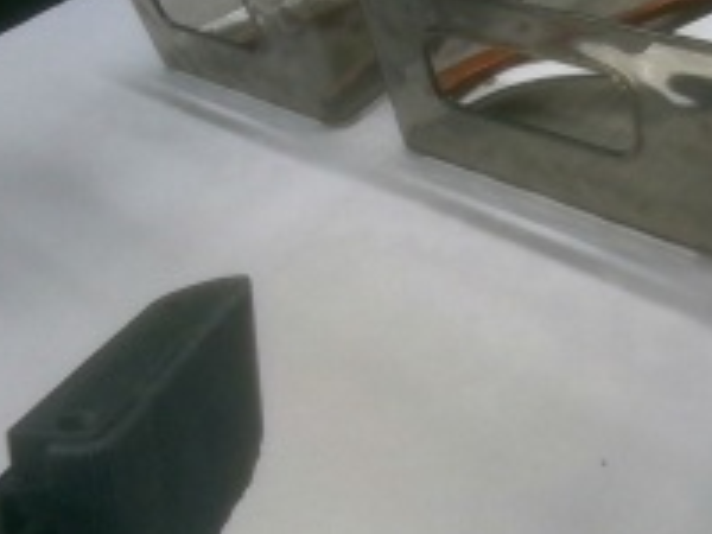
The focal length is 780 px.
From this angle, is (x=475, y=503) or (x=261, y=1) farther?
(x=261, y=1)

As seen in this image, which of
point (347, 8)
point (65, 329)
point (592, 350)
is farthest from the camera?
point (347, 8)

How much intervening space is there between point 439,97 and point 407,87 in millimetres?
16

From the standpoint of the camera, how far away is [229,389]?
8.6 cm

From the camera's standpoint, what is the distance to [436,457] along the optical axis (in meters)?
0.213

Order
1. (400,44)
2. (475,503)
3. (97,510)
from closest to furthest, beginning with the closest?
(97,510) → (475,503) → (400,44)

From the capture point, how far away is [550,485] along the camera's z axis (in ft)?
0.645

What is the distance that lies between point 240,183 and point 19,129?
15.4 cm

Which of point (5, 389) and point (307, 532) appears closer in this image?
point (307, 532)

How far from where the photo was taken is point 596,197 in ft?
0.829

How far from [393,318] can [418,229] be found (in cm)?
4.3

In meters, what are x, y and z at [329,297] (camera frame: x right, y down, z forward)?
(-0.008, 0.010, 0.271)

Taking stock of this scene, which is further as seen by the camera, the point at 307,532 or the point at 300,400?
the point at 300,400

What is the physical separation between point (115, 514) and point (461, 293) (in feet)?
0.646

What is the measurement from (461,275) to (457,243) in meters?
0.016

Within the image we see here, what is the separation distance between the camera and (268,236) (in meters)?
0.306

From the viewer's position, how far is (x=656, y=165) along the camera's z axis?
0.732ft

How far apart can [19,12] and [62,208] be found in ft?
1.163

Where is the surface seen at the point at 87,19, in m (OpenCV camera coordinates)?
(-0.164, -0.154, 0.511)

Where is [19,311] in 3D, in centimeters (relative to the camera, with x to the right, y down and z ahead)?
(-12.5, 1.7, 31.4)

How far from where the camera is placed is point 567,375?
21.9 cm

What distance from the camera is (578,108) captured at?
308 mm

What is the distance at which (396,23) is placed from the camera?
0.269 meters
